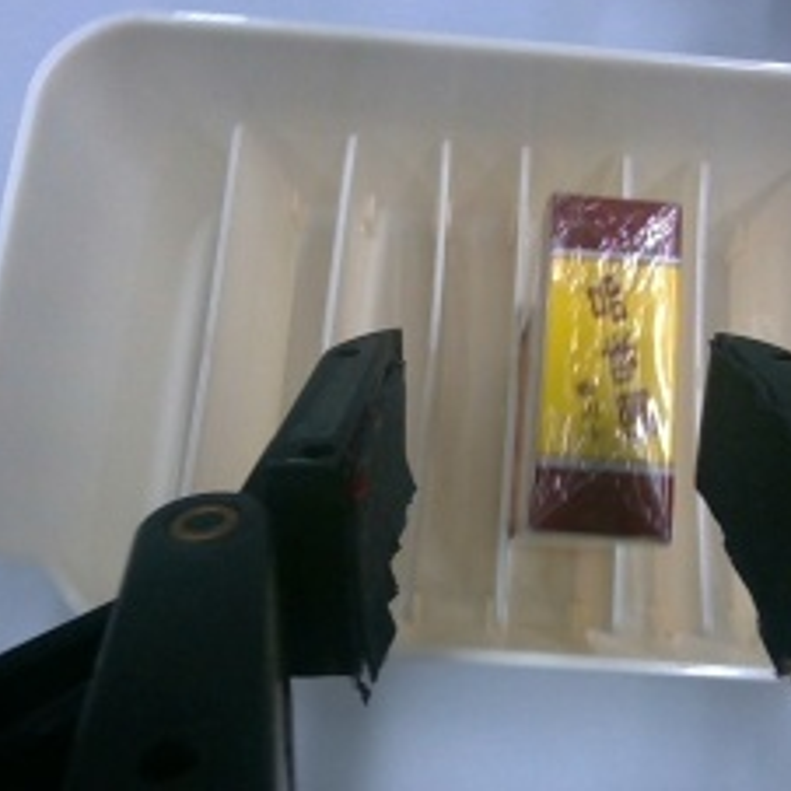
Edge to edge, the box spans 2.2 cm.
The span of the box along its longest direction is 5.7 cm.
The z-distance from the camera to the box is 12.4 cm.
